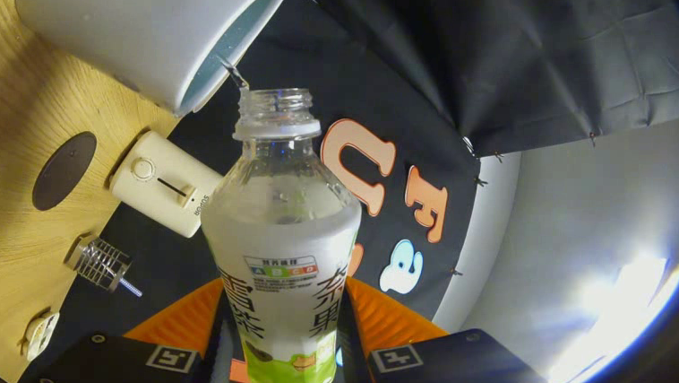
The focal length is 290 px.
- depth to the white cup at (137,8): 0.048m
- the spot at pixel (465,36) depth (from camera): 0.890m
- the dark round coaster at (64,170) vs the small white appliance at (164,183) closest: The dark round coaster
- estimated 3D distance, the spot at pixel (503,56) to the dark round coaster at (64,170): 1.339m
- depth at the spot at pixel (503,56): 0.939m
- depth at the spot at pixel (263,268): 0.088m
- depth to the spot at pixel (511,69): 0.987m
